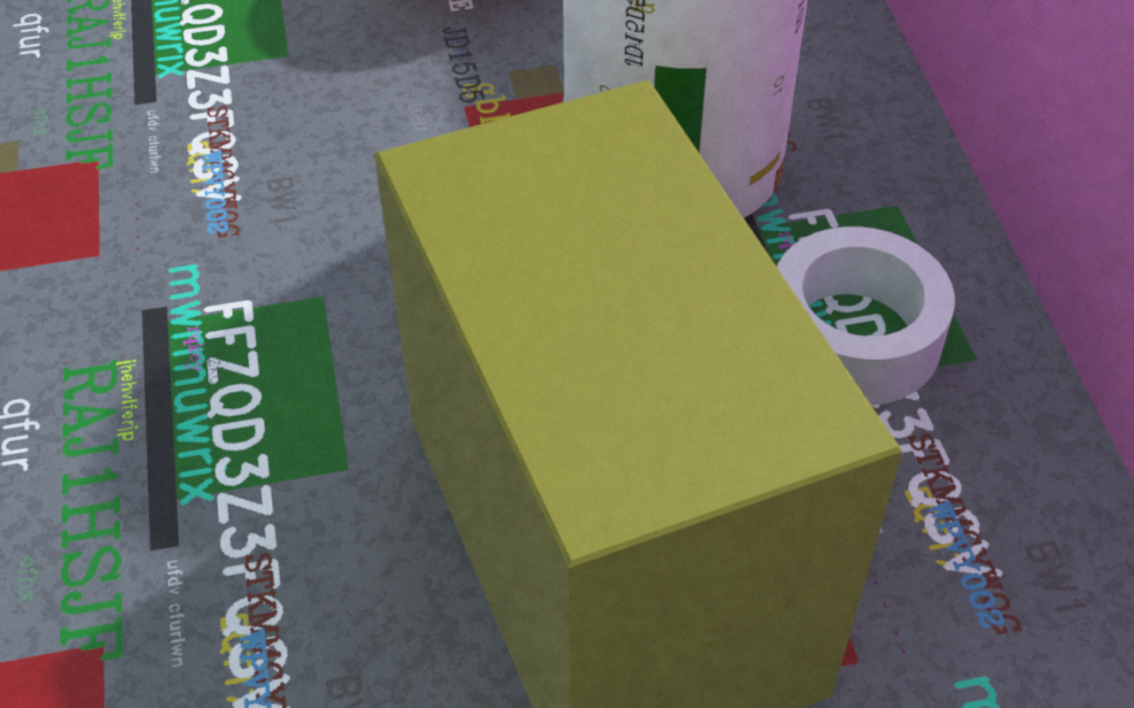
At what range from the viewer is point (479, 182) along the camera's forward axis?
0.984ft

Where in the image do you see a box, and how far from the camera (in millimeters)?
[630, 412], 261 millimeters

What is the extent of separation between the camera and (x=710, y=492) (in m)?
0.250

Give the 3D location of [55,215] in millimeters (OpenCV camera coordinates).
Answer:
(-151, -41, 430)

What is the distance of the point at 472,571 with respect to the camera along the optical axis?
350 millimetres

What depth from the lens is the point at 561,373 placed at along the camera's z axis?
10.52 inches

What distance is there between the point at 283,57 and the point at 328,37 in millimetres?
17

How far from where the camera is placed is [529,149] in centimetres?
30.6

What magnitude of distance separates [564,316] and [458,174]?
45 mm

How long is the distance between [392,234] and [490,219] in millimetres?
33

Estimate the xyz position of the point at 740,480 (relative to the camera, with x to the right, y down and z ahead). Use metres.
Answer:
(0.030, 0.022, 0.251)

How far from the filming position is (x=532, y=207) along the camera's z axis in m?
0.295

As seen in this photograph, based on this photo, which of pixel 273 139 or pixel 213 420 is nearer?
pixel 213 420

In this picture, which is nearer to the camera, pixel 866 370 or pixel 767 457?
pixel 767 457

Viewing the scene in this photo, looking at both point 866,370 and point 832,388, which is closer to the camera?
point 832,388

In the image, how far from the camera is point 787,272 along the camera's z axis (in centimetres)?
38.7

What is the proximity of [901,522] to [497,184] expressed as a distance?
0.448ft

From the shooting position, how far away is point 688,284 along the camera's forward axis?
0.923 ft
